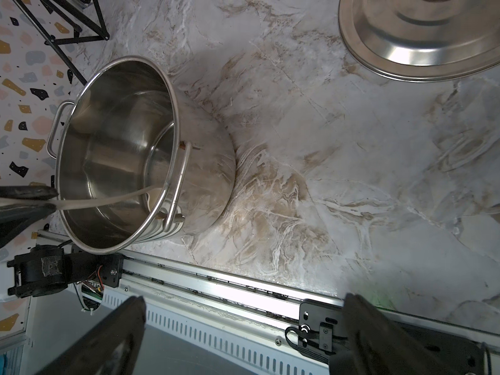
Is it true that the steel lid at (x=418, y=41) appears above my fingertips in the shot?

yes

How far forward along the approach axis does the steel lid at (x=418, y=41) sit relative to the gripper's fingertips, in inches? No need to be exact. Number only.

11

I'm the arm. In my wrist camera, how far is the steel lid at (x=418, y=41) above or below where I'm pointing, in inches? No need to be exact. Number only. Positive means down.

-5

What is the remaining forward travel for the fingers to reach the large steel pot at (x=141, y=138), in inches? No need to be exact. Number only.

15

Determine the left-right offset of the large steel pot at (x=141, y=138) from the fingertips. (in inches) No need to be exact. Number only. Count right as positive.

-9

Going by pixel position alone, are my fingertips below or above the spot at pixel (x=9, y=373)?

above

